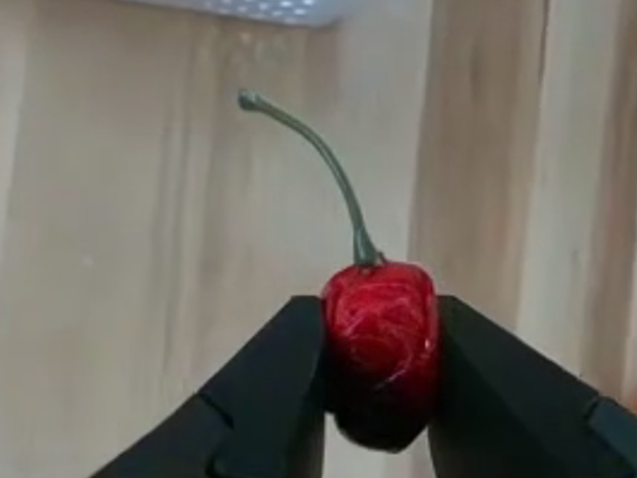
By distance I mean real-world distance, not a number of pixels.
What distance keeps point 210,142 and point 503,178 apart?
0.10 m

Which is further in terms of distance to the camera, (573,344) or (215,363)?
(573,344)

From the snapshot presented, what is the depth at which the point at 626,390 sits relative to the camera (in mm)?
289

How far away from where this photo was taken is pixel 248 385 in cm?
7.7

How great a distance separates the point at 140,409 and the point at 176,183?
0.07 m

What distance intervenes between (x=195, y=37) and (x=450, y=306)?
0.601 feet

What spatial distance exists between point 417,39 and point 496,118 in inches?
1.58

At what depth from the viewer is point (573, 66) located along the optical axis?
11.13 inches

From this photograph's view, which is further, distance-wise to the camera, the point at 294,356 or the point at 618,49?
the point at 618,49

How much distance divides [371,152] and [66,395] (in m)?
0.13

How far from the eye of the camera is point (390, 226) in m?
0.27

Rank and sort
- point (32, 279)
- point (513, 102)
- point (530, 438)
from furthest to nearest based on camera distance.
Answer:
point (513, 102) > point (32, 279) > point (530, 438)

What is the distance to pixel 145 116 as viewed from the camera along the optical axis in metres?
0.26

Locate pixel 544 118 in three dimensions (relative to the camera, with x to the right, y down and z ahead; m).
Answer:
(0.082, -0.044, 0.281)

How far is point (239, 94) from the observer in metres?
0.26

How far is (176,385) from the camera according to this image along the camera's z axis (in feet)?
0.85

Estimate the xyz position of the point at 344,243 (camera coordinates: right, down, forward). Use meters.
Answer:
(0.009, 0.001, 0.269)

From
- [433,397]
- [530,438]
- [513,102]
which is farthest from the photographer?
[513,102]

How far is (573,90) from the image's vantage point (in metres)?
0.28

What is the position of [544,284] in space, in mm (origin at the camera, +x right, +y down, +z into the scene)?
(81, 16, 282)

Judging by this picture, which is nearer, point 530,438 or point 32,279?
point 530,438

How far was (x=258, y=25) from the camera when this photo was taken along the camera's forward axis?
0.858ft

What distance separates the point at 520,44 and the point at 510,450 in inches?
9.17
